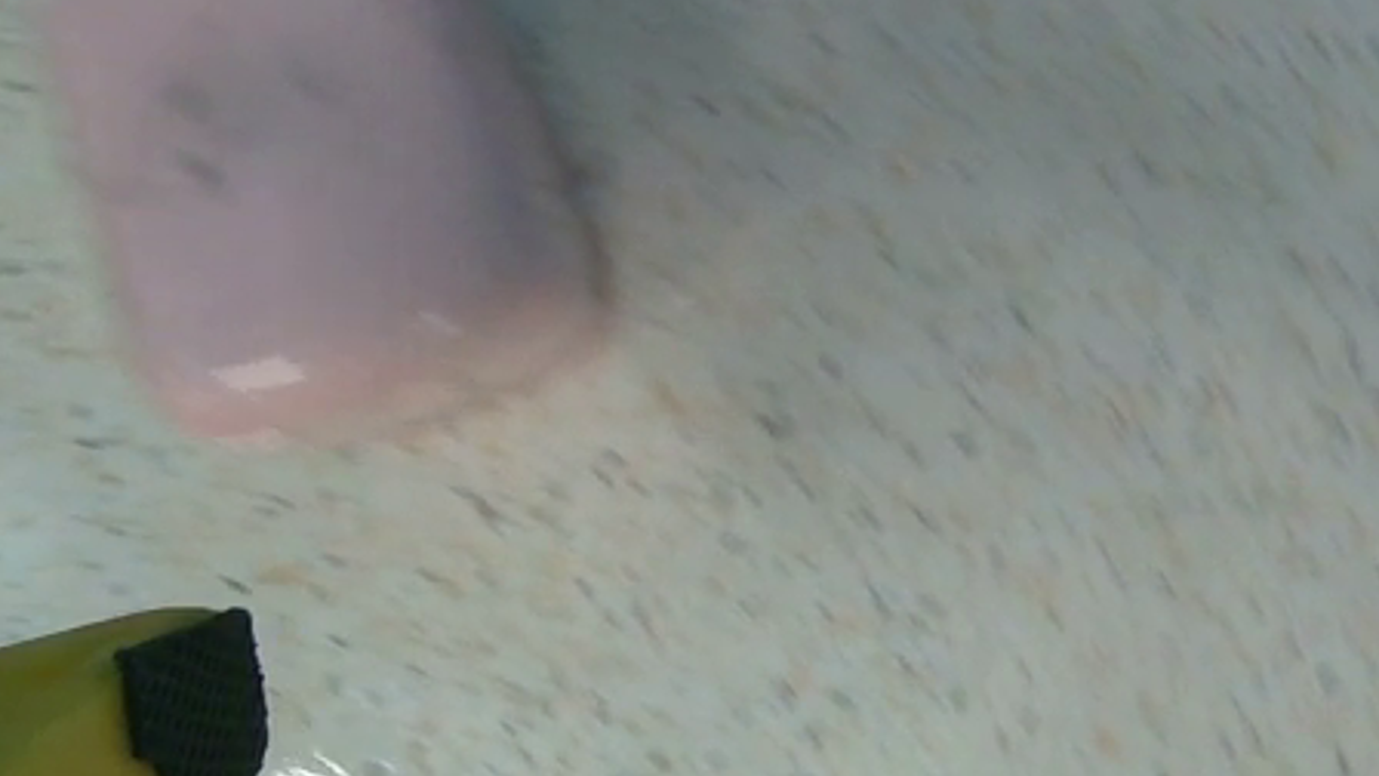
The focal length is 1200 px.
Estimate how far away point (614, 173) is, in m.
0.228
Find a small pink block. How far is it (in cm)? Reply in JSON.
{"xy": [312, 195], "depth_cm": 14.5}
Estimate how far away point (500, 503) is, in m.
0.218
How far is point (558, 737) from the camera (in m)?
0.212
